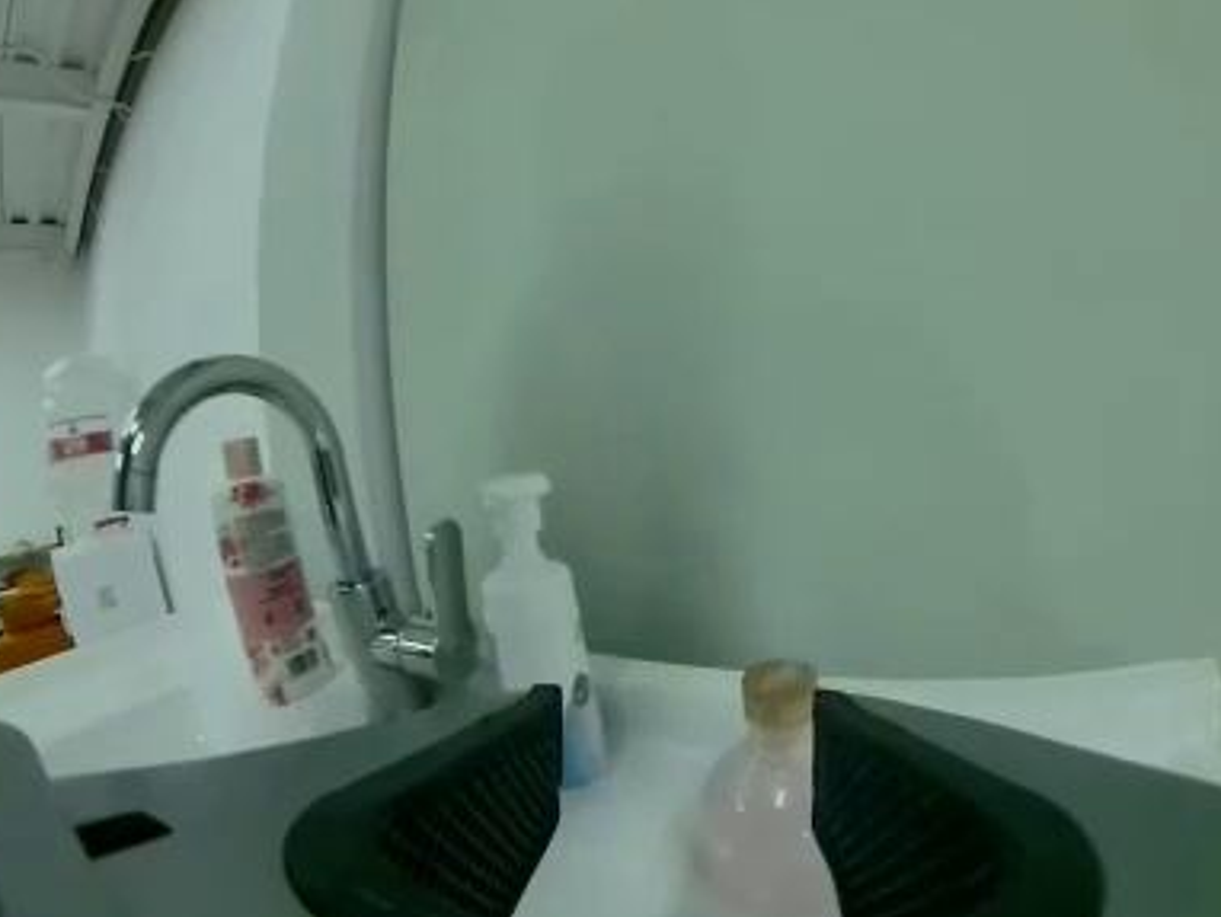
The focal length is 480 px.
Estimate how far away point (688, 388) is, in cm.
40.2
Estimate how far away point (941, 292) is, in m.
0.32
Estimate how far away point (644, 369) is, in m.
0.42
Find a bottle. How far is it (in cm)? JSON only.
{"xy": [528, 592], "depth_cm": 21.8}
